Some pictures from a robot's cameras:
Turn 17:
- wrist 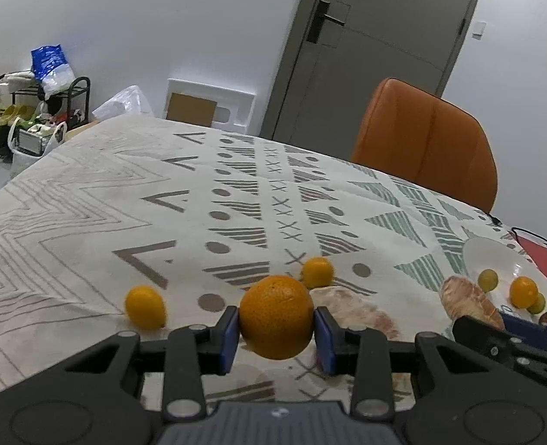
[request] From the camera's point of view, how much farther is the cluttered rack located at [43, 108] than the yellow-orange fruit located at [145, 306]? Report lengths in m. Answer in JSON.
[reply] {"result_m": 1.168}
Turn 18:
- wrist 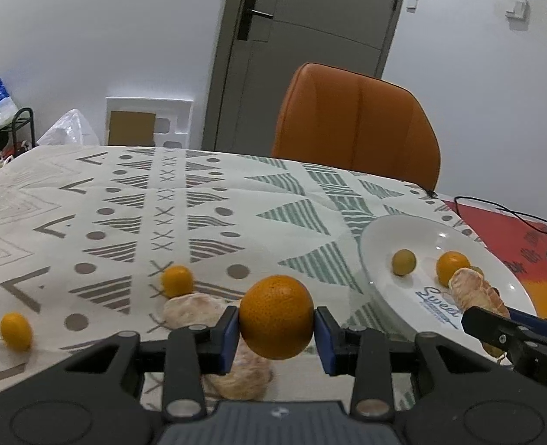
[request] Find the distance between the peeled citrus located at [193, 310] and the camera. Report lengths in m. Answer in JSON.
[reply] {"result_m": 0.207}
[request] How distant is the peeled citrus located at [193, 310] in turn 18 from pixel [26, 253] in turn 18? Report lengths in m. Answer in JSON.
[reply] {"result_m": 0.166}
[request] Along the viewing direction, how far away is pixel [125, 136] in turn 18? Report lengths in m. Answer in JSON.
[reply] {"result_m": 1.488}
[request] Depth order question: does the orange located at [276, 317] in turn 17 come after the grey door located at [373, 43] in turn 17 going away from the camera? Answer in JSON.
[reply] {"result": false}
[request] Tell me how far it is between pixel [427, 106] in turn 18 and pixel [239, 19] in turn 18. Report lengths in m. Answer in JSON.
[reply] {"result_m": 0.967}
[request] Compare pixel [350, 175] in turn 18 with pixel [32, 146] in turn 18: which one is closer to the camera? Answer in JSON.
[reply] {"result": "pixel [350, 175] in turn 18"}
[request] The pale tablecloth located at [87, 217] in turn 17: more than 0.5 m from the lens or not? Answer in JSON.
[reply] {"result": false}
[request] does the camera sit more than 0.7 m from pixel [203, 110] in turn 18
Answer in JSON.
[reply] {"result": true}
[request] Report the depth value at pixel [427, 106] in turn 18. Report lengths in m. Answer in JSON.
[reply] {"result_m": 1.252}
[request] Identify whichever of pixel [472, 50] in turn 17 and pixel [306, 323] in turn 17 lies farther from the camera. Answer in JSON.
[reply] {"result": "pixel [472, 50] in turn 17"}
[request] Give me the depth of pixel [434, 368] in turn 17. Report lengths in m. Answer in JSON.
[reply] {"result_m": 0.070}
